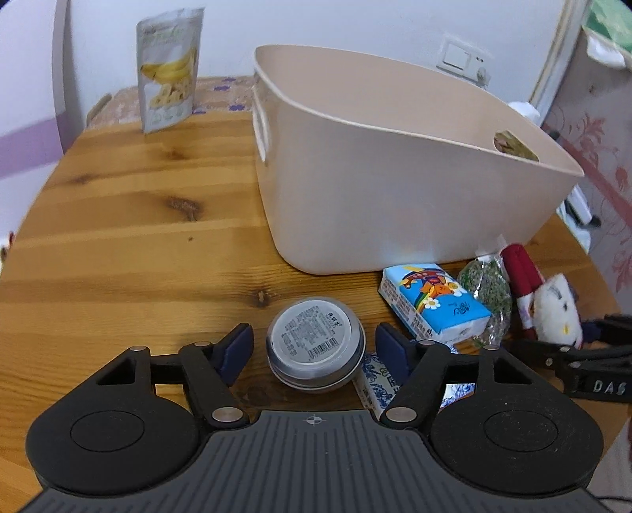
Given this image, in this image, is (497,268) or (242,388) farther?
(497,268)

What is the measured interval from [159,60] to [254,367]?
335 millimetres

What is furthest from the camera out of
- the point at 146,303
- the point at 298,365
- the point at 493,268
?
the point at 493,268

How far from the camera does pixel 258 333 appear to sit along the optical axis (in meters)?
0.171

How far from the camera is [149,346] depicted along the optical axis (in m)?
0.151

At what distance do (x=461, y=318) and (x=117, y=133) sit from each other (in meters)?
0.423

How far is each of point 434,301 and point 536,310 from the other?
0.086 meters

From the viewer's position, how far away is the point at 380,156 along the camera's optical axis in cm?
11.8

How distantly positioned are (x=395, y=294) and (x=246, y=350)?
3.94 inches

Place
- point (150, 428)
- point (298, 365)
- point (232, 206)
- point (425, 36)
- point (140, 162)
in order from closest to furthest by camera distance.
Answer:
point (150, 428) < point (298, 365) < point (232, 206) < point (140, 162) < point (425, 36)

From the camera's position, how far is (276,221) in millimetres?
183

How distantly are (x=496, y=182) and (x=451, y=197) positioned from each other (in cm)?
3.2

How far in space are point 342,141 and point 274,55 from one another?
18.5 cm

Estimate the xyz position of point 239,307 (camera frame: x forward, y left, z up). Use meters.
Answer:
(0.180, 0.047, -0.030)

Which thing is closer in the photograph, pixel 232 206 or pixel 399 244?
pixel 399 244

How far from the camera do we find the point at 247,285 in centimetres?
19.1

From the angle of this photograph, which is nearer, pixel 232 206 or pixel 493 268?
pixel 493 268

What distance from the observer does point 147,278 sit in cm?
18.0

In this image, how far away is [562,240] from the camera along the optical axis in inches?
12.26

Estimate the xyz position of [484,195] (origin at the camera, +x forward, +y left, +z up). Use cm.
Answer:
(15.1, -10.1, 3.7)

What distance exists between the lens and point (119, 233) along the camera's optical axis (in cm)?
19.9

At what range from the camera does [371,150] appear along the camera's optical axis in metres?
0.115

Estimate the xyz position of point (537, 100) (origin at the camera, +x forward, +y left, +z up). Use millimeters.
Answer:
(600, -676, 480)
